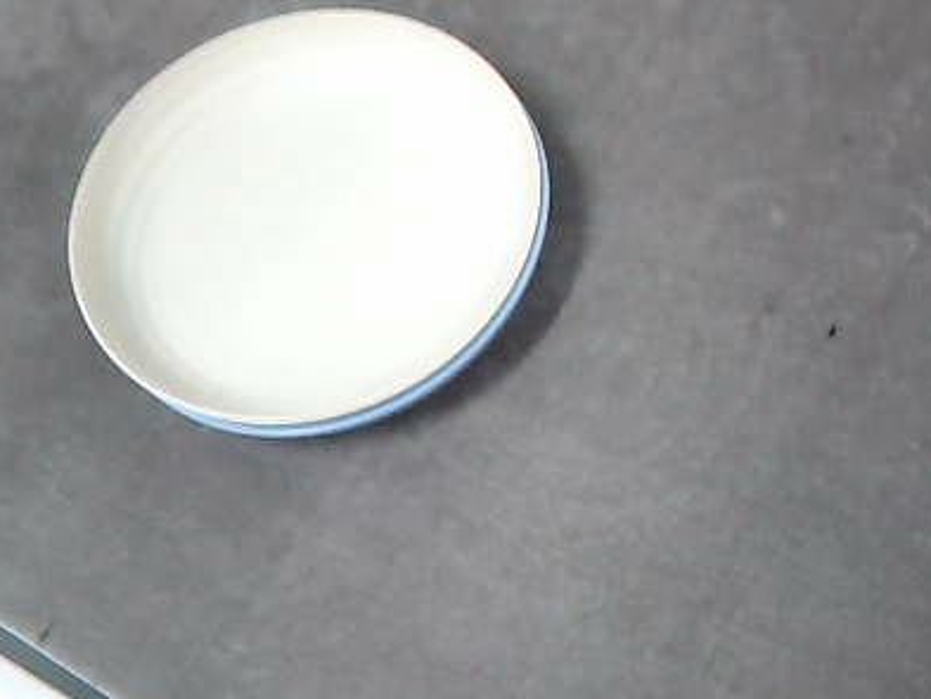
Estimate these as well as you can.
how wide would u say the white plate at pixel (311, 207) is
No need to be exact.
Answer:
Approximately 20 cm
